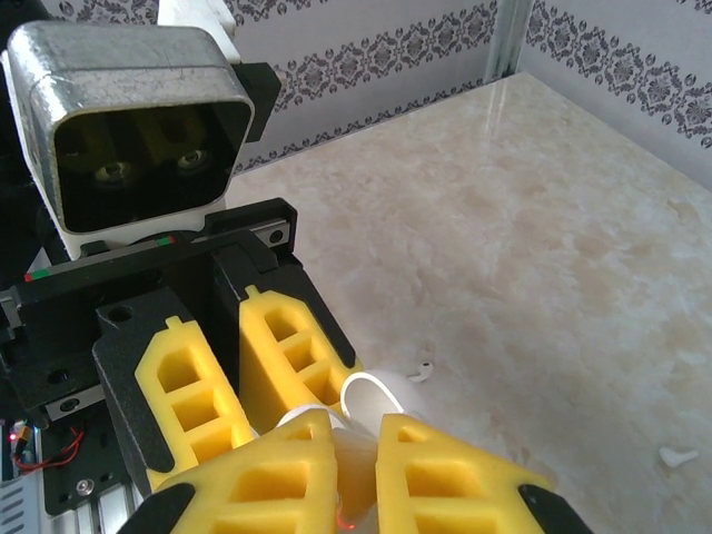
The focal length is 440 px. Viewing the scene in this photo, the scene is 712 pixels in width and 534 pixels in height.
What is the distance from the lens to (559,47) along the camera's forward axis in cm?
69.9

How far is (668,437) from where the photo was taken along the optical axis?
38.6 cm

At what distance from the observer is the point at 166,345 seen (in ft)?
0.370

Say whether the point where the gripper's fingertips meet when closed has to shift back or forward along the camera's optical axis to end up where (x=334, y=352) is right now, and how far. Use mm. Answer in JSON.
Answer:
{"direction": "forward", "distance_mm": 39}

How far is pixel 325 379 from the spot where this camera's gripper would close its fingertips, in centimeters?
3.7

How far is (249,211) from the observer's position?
6.40 inches

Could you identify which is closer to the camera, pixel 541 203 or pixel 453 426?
pixel 453 426

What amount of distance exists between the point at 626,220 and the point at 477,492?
58.2 cm

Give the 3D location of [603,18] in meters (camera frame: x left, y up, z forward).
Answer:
(-0.353, 0.362, 0.617)

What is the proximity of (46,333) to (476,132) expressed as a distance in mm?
651

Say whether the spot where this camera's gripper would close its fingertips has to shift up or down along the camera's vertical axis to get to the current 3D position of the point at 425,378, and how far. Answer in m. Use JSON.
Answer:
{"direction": "down", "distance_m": 0.070}

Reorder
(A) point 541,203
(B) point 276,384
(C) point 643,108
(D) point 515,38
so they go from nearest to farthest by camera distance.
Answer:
(B) point 276,384 < (A) point 541,203 < (C) point 643,108 < (D) point 515,38

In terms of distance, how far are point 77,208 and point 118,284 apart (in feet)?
0.106

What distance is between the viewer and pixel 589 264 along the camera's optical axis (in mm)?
504

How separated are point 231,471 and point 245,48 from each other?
628mm

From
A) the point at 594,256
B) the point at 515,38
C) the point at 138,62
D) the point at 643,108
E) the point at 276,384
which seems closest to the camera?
the point at 138,62

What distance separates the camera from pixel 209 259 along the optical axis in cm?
14.2

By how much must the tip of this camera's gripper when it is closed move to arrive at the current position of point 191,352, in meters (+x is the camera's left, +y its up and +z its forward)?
(0.044, 0.014, 0.022)

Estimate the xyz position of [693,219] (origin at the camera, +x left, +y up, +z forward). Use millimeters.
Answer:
(-417, 64, 535)

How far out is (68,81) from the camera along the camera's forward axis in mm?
76

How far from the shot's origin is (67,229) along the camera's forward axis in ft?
0.336

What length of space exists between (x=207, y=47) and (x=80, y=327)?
0.086 metres

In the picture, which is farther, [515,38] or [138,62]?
[515,38]

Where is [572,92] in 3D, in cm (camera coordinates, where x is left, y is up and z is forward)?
(-35.3, 29.2, 70.8)

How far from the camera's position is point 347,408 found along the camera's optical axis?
0.375 ft

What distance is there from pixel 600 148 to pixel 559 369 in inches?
14.58

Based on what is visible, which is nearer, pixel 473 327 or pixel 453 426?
pixel 453 426
